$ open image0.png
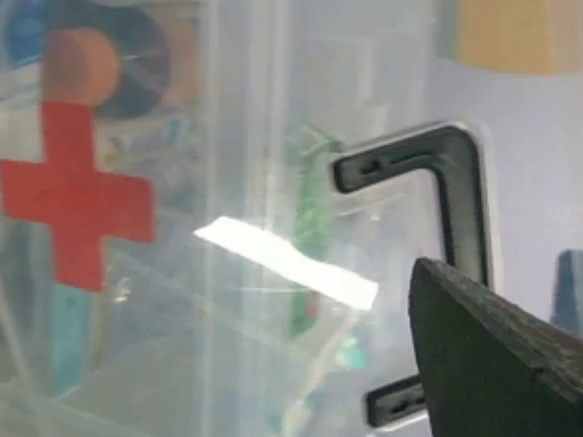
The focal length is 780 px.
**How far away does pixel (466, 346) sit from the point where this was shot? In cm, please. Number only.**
12.0

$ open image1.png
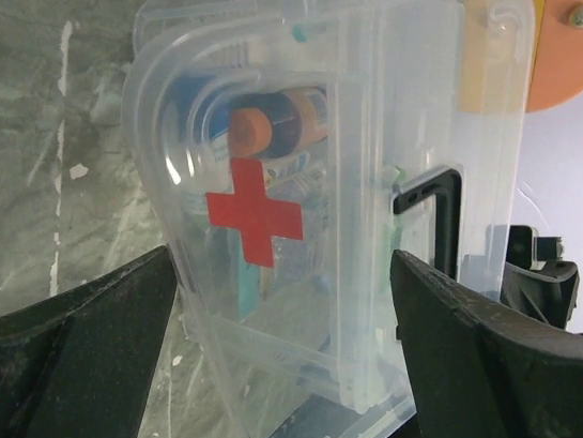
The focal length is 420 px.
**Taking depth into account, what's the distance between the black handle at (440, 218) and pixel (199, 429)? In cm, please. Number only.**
23.9

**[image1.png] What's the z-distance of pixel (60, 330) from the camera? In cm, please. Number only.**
8.0

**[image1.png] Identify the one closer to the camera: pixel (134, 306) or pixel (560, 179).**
pixel (134, 306)

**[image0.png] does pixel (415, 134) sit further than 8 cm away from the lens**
yes

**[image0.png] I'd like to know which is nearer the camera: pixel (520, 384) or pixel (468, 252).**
pixel (520, 384)

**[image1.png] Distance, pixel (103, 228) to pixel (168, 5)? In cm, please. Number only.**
11.3

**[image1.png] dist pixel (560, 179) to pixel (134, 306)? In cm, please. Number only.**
71.7

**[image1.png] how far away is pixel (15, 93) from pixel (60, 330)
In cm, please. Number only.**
12.4

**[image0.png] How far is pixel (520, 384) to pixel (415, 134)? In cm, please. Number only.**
10.3

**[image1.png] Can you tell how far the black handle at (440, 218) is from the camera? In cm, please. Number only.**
18.2

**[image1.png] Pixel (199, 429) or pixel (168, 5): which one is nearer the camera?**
pixel (168, 5)

